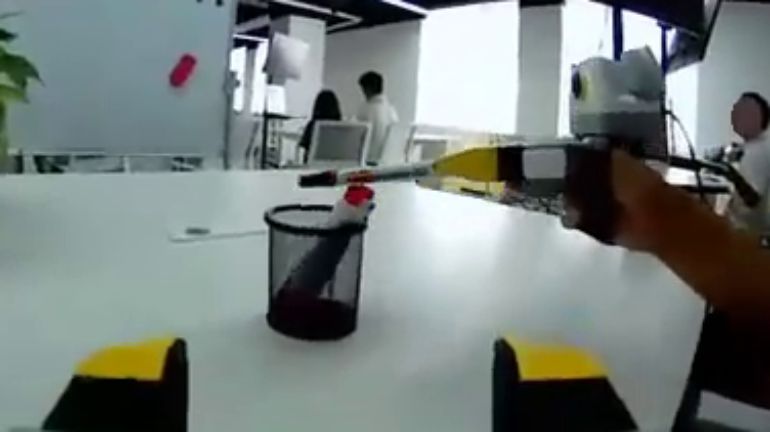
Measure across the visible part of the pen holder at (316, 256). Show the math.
Real size ≈ 7.2 cm
Edge pixels: (271, 272), (359, 272)
Size in pixels = 359 - 271 = 88 px
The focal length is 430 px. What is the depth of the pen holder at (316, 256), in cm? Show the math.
Distance from the camera = focal length * real size / size in pixels = 430 * 7.2 / 88 = 35.2 cm
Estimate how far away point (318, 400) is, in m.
0.256
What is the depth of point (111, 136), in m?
1.281
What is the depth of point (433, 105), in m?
5.221
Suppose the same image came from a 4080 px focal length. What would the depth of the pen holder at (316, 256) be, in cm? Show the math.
Distance from the camera = focal length * real size / size in pixels = 4080 * 7.2 / 88 = 333.8 cm
